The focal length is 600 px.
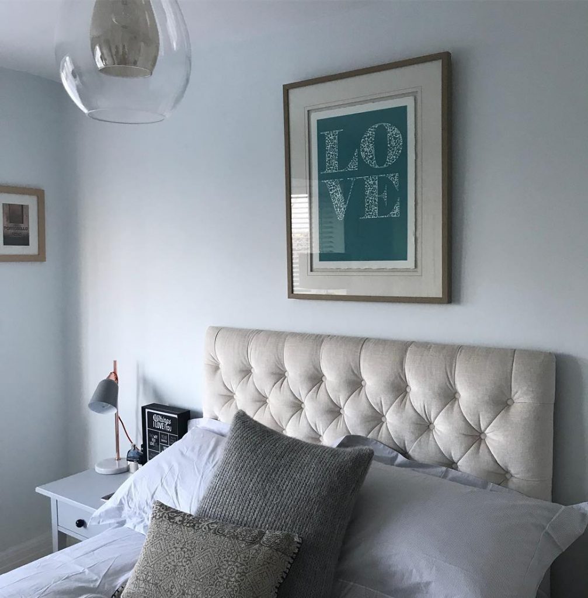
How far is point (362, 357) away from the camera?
2.14 meters

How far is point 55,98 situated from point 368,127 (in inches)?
73.6

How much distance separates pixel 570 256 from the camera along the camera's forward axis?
6.07 ft

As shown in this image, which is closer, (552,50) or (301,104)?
(552,50)

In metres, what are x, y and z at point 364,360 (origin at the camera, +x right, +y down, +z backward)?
(0.25, 0.22, -2.13)

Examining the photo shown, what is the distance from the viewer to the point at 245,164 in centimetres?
254

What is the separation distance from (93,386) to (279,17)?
2.06 m

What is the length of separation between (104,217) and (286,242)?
1147 millimetres

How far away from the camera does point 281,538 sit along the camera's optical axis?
1505mm

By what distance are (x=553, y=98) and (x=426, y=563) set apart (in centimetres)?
141

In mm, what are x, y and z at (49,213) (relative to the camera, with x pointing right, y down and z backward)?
(-1295, -454, -3174)

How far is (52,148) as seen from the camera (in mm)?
3168

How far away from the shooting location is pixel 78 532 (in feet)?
8.24

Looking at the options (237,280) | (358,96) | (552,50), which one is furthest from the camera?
(237,280)

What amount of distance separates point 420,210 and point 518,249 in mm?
354

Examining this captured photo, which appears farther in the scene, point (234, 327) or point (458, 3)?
point (234, 327)

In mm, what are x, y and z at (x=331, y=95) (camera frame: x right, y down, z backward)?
(140, -764, -2246)

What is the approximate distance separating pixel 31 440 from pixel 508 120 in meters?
2.75

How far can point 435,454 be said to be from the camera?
1987mm

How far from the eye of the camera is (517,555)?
1515 millimetres

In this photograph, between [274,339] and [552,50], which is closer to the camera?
[552,50]

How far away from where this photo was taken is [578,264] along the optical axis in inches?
72.3

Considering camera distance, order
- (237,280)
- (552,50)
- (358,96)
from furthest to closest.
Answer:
(237,280) → (358,96) → (552,50)
